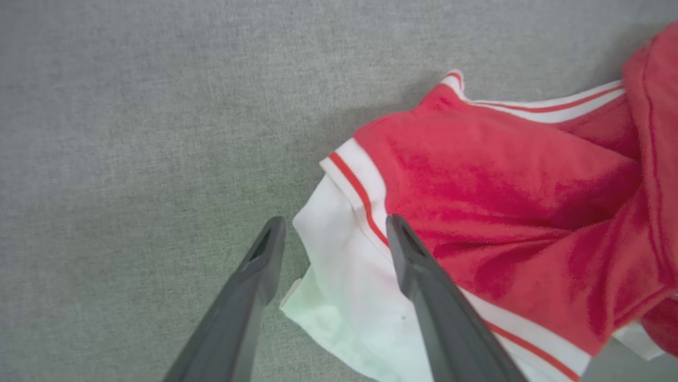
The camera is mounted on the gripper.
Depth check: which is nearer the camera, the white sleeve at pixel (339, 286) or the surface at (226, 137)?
The white sleeve at pixel (339, 286)
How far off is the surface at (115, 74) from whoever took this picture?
13.7 centimetres
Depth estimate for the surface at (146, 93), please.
13.8 centimetres
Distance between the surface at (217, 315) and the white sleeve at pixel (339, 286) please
5.6 centimetres
